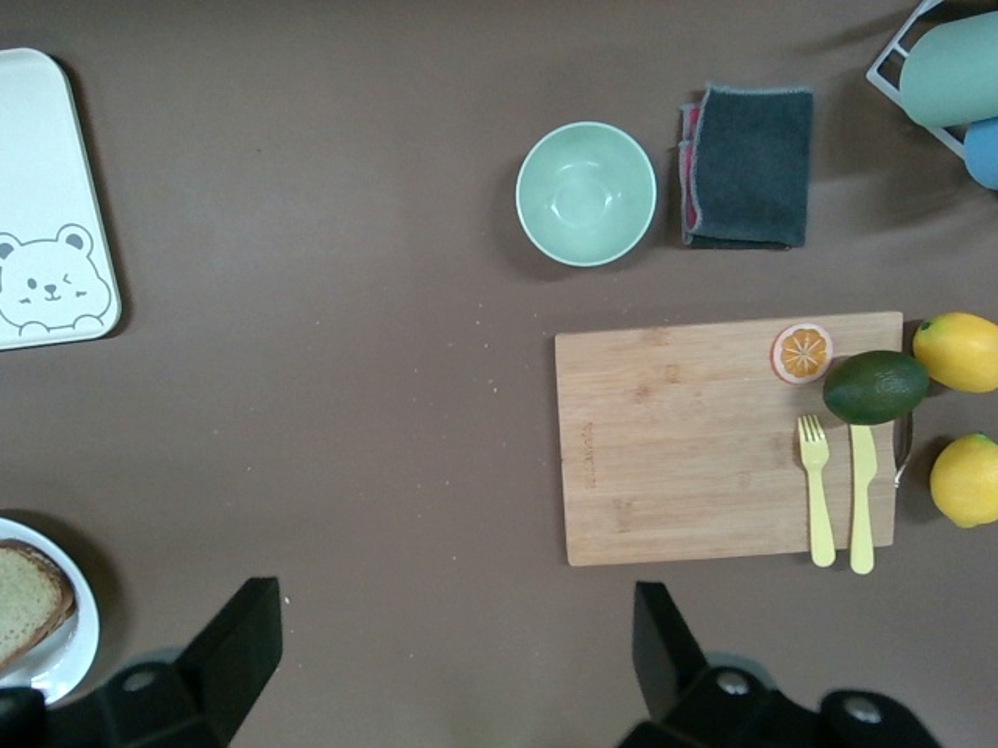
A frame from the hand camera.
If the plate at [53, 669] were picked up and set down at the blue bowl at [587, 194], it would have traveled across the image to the right.
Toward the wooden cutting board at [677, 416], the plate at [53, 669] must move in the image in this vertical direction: up.
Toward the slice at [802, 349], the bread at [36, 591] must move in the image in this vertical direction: up.
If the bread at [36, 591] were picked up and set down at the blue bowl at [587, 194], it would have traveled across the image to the right.
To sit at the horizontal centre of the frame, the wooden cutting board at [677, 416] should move left.
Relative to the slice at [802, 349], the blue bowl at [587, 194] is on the left in the image.
